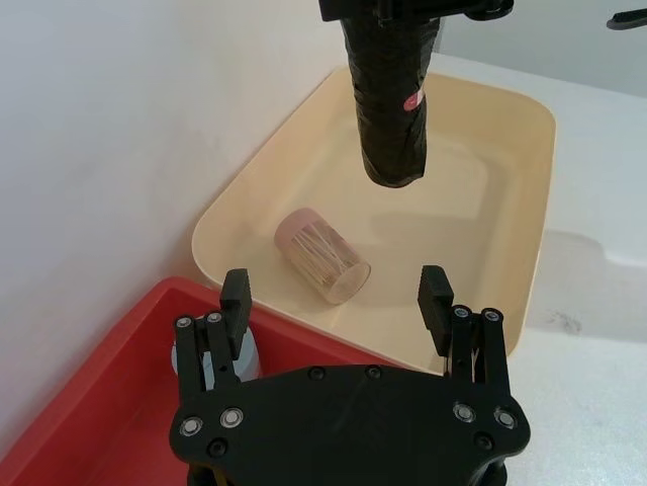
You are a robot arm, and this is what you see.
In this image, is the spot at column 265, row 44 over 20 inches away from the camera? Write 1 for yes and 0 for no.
0
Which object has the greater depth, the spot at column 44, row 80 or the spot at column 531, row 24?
The spot at column 531, row 24
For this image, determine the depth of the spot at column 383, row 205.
Approximately 17.3 inches
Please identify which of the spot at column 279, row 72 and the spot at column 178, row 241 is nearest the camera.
The spot at column 178, row 241
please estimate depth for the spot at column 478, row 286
Approximately 13.9 inches
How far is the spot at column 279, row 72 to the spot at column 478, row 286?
Approximately 10.6 inches
